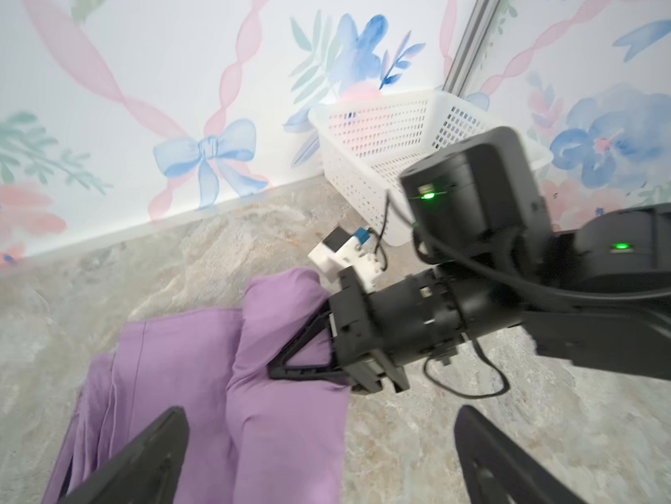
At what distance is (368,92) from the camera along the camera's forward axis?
49.1 cm

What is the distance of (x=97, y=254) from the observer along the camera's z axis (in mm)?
334

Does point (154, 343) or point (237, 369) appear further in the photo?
point (154, 343)

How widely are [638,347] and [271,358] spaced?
0.715 ft

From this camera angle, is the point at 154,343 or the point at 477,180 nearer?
the point at 477,180

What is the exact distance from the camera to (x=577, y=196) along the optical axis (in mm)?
542

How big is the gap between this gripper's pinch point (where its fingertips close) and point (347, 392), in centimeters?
12.3

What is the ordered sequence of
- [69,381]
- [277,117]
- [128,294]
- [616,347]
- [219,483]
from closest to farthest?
[616,347] < [219,483] < [69,381] < [128,294] < [277,117]

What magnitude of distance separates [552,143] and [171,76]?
2.072 ft

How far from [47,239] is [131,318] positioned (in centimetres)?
17.5

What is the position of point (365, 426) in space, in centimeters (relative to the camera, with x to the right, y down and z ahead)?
(2.8, 15.5, 26.6)

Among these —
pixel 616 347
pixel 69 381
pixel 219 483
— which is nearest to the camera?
pixel 616 347

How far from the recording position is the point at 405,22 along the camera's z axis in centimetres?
44.6

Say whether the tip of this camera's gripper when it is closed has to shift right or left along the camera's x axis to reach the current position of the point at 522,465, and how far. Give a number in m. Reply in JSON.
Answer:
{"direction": "right", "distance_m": 0.048}

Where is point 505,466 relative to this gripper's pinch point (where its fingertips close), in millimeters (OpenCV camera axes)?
(46, -3, -25)

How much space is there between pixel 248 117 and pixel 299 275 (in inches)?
10.23

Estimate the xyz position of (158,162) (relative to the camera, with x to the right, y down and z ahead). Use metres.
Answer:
(-0.235, -0.110, 0.363)

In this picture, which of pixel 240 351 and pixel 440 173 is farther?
pixel 240 351

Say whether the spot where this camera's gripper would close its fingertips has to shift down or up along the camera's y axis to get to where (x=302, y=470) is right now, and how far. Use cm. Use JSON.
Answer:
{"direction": "down", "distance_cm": 8.1}

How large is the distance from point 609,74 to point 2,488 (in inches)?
32.92

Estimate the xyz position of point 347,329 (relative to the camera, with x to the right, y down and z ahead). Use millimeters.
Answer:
(7, 52, 200)

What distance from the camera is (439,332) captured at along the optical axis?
0.195 metres

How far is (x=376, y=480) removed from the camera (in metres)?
0.241

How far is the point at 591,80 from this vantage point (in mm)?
479

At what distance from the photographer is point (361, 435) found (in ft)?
0.853

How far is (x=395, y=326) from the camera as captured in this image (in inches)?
7.83

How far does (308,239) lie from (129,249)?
0.232 meters
